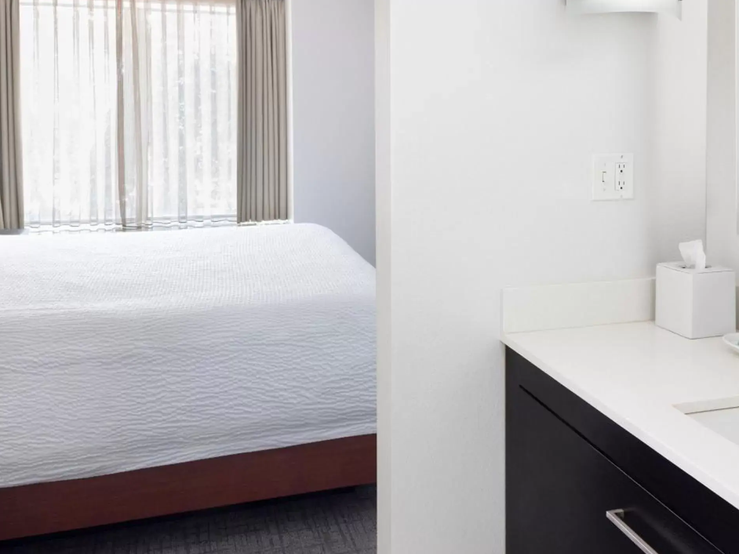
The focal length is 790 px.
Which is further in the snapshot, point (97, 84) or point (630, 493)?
point (97, 84)

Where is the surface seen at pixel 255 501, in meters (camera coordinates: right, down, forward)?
(-0.39, 0.78, 2.79)

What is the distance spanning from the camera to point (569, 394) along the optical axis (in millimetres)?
1369

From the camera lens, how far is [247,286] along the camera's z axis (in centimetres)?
289

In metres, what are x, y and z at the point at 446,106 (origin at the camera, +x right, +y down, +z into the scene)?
(0.16, -0.35, 1.60)

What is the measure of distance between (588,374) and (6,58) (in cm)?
519

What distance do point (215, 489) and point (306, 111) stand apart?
11.9 ft

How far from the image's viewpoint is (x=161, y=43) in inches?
226

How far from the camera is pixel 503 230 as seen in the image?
166 centimetres

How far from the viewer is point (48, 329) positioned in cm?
253

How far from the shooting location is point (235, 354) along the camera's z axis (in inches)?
103

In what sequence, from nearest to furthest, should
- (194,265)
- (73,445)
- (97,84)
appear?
(73,445) < (194,265) < (97,84)

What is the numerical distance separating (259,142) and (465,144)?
4.45m

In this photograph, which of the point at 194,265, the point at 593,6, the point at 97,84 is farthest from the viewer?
the point at 97,84

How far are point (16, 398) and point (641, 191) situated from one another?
1.88m

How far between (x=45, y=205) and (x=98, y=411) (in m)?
3.57

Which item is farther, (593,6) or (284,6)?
(284,6)

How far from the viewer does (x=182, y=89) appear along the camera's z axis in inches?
228

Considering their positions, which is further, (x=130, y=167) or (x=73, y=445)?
(x=130, y=167)

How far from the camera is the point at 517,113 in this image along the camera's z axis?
1.64 m

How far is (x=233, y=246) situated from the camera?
3745 millimetres

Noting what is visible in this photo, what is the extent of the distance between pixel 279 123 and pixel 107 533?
378 centimetres

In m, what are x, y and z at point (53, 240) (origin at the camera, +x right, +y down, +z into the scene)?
(-1.58, -0.18, 4.17)
